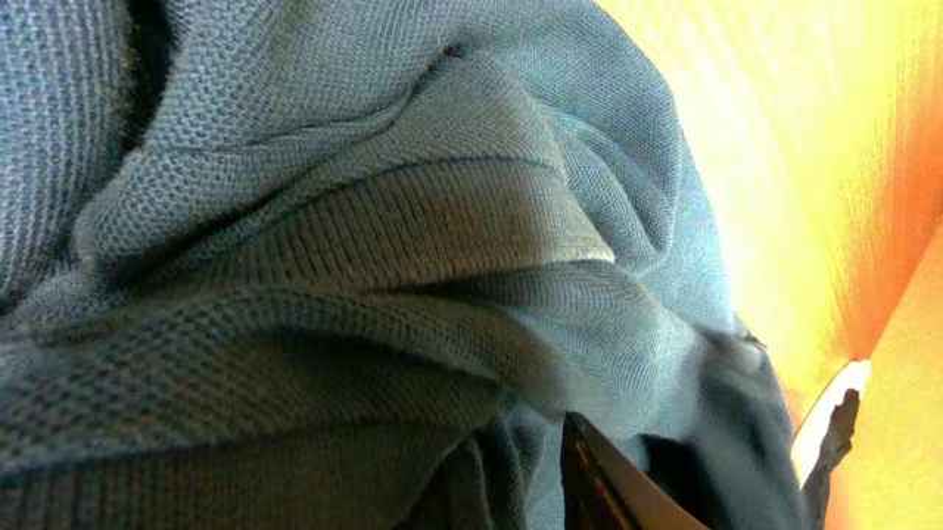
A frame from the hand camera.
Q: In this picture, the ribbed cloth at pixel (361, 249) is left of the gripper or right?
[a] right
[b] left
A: [b]
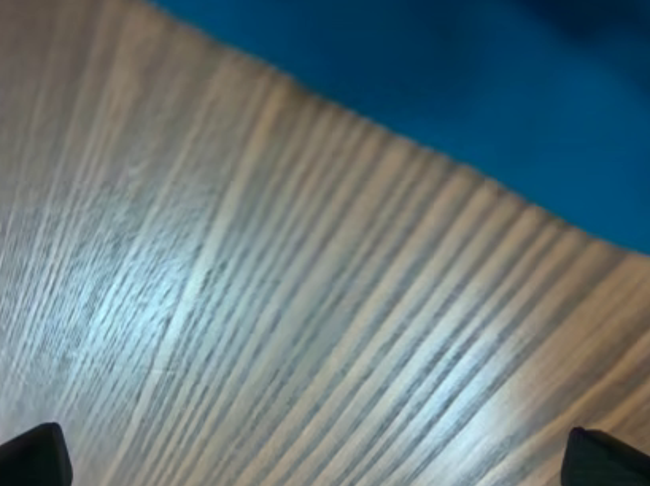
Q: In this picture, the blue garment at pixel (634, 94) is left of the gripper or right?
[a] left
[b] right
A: [b]
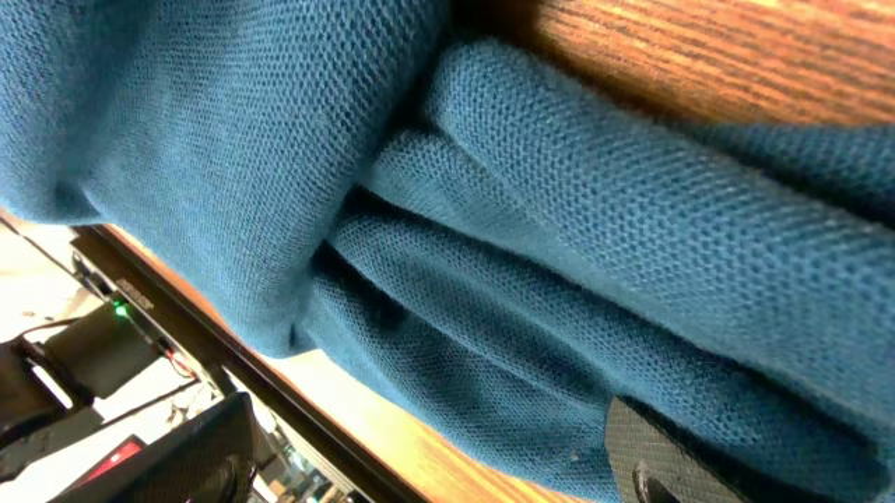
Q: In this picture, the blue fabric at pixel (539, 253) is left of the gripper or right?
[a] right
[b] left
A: [a]
